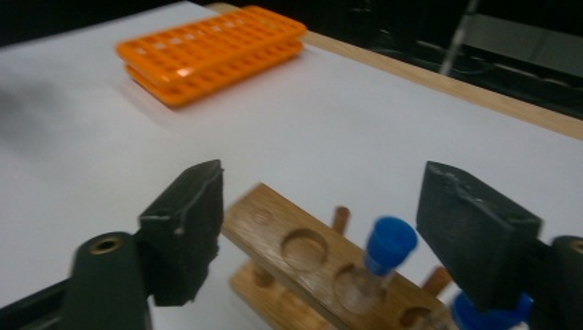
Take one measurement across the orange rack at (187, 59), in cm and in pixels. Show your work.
Real span ≈ 24.8 cm
Edges: (134, 78), (306, 29)
Apparent span = √((306 − 134)² + (78 − 29)²) = 179 px
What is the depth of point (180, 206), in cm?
6.9
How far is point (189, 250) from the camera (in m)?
0.07
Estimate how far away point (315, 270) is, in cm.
13.4
